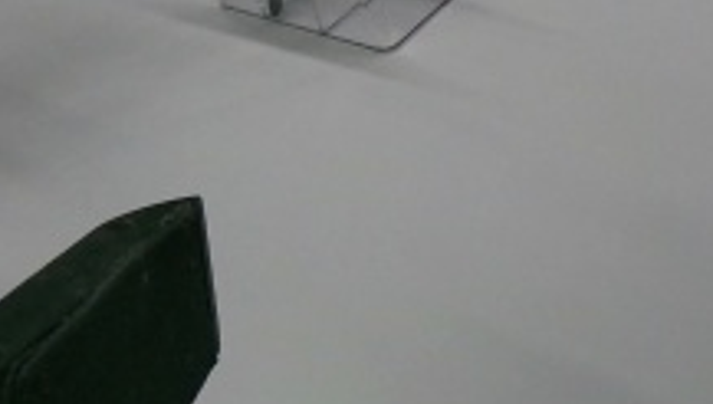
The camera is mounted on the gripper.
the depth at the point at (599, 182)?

About 24.8 centimetres.

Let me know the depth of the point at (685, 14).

Estimated at 30.2 centimetres.

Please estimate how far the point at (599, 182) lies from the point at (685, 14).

11.3 centimetres or so.

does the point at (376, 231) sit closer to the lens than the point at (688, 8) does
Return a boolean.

True

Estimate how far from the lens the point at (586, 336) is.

Estimated at 20.8 centimetres.

